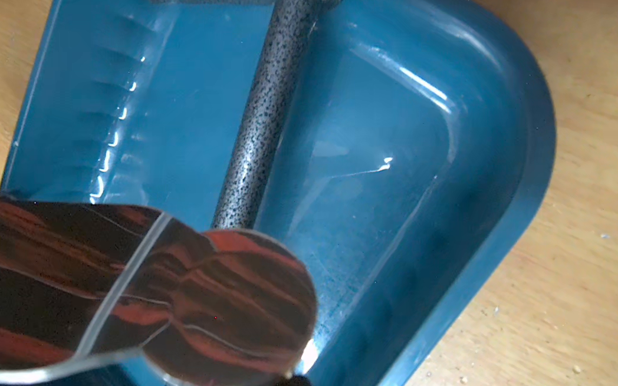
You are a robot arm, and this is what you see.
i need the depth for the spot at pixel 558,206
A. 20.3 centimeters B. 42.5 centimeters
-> A.
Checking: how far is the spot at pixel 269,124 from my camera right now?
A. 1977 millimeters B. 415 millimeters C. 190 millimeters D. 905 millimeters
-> C.
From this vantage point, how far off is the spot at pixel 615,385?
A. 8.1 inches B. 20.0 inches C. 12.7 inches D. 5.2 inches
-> A.
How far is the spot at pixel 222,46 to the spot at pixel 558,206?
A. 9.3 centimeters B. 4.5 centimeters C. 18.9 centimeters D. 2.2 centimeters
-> C.
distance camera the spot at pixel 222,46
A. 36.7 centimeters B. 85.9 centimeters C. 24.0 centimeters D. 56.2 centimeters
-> C.
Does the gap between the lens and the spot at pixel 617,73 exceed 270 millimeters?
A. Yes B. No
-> B.
